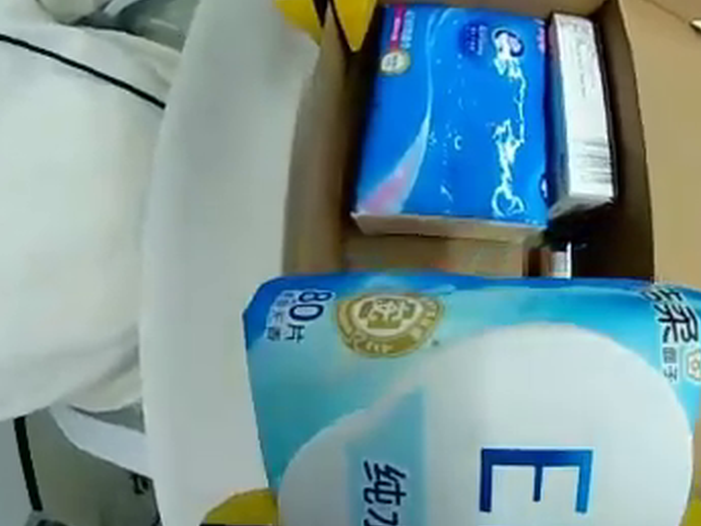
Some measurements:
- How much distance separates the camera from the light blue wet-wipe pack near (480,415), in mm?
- The depth is 59 mm.
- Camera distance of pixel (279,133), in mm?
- 281 mm.
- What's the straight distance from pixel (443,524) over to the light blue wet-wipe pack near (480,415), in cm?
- approx 2.0 cm
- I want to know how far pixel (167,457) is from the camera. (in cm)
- Looks like 26.6 cm.
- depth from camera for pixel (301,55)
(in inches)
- Approximately 11.3 in.
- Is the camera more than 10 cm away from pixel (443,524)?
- no
